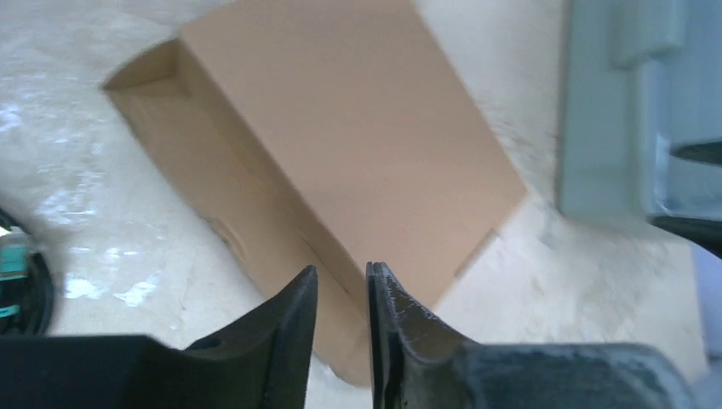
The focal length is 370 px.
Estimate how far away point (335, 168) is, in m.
0.259
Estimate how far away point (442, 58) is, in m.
0.314
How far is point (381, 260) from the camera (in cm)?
26.9
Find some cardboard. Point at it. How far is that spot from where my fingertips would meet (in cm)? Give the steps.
Where the fingertips would meet: at (346, 268), depth ~ 14.8 cm
Cardboard: at (301, 114), depth ~ 25.1 cm
Forward = object depth - fingertip depth = 25.1 - 14.8 = 10.3 cm
Right of the fingertips ~ -3.7 cm
Down from the fingertips ~ -8.8 cm
Total distance = sqrt(forward**2 + right**2 + down**2) = sqrt(10.3**2 + (-3.7)**2 + (-8.8)**2) = 14.0 cm
